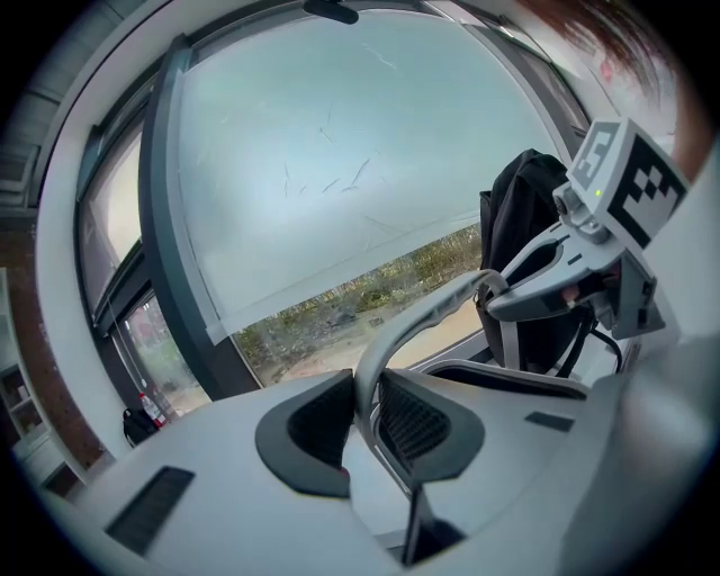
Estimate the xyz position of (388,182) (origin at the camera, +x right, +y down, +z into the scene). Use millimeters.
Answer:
(65, -256, 378)

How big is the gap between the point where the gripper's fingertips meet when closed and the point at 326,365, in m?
0.396

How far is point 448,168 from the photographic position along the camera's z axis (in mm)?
384

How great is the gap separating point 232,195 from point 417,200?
48.2 centimetres

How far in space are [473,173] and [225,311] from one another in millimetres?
804

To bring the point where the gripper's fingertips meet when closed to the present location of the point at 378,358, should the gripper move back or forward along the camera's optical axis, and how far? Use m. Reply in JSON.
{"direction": "back", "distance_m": 0.019}

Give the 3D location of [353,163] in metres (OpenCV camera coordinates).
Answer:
(-0.021, -0.302, 0.364)

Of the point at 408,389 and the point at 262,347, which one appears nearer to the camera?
the point at 408,389

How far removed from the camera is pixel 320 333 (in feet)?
1.426

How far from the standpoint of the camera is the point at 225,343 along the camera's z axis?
1.239 feet

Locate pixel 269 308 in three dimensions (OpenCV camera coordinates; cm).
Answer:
(-23.5, 5.7, 39.8)

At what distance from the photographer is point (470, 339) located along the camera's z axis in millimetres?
456

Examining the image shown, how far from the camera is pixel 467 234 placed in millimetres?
416

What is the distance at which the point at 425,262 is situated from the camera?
0.425m

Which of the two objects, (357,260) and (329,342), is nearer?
(357,260)

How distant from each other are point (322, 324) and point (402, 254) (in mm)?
270

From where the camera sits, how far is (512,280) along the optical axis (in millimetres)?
142

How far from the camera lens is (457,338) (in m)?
0.476

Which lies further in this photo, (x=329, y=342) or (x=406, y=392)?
(x=329, y=342)

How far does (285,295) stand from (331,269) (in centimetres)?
13.2

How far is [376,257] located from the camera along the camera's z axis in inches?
15.85

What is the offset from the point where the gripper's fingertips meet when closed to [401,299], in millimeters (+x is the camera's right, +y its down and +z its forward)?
(93, -19, 326)

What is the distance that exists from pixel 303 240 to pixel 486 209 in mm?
432

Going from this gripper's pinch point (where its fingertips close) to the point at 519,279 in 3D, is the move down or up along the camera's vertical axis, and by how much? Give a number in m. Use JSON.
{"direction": "up", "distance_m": 0.061}

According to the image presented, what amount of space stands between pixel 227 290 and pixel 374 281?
389 millimetres
